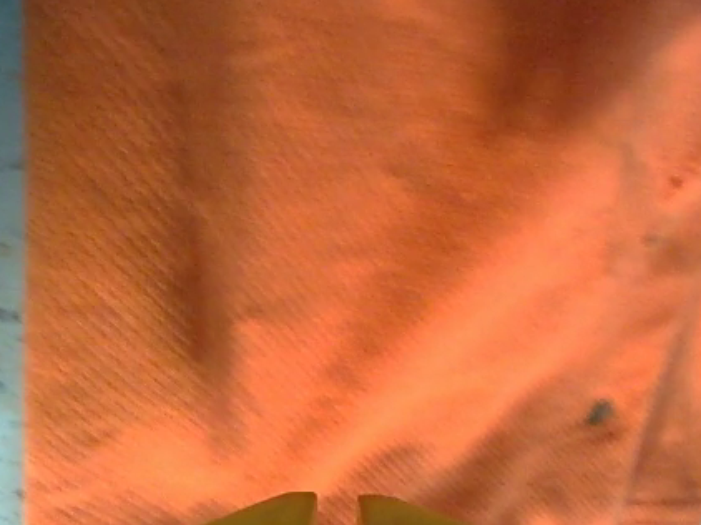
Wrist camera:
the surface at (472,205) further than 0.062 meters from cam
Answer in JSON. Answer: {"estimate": true}
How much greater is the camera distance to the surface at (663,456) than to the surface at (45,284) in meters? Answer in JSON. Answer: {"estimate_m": 0.11}
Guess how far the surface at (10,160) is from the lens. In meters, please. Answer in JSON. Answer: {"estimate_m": 0.09}
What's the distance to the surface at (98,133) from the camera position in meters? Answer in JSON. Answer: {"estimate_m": 0.09}
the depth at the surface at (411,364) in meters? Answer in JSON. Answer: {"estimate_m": 0.13}
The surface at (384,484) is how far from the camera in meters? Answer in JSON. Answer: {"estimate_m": 0.14}
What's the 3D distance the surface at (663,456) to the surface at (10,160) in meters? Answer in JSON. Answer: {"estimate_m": 0.20}
